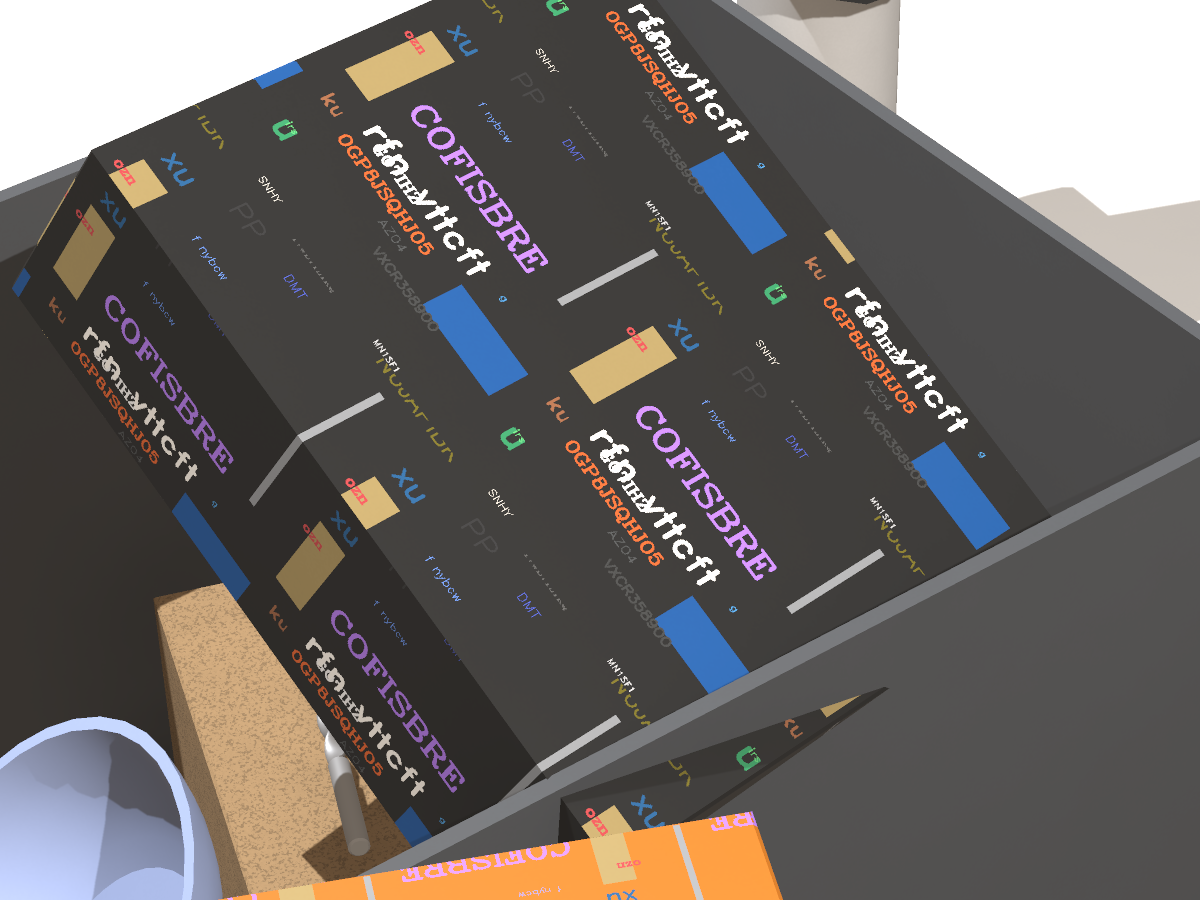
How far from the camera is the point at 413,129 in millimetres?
824

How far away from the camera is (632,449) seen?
0.807 metres

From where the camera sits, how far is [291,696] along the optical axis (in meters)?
0.958

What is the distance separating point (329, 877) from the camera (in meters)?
0.906

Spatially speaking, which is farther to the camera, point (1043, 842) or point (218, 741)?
point (218, 741)

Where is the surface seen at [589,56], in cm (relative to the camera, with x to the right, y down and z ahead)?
(-0.2, -9.2, 85.7)

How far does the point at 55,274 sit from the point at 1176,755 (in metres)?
0.296

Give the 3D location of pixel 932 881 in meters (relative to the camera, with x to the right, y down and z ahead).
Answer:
(0.077, 0.101, 0.858)

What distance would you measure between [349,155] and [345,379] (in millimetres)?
58

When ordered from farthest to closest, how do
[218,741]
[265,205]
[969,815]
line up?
[218,741] > [969,815] > [265,205]

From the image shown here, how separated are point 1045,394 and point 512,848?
23.9 centimetres

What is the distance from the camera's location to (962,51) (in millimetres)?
1369

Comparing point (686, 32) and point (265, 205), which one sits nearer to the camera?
point (265, 205)

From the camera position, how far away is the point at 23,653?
1007 millimetres

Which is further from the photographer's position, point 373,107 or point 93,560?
point 93,560

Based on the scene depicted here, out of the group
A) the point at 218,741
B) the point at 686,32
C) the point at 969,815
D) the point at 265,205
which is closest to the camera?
the point at 265,205

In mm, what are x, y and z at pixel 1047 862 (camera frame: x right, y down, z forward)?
(108, 99, 885)

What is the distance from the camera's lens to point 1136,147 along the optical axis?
131.8 centimetres

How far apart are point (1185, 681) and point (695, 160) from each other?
172 millimetres

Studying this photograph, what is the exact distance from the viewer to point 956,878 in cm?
86.4

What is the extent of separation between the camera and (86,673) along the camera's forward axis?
3.367ft

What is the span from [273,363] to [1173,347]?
0.229 meters

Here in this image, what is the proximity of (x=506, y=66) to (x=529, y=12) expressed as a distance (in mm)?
18
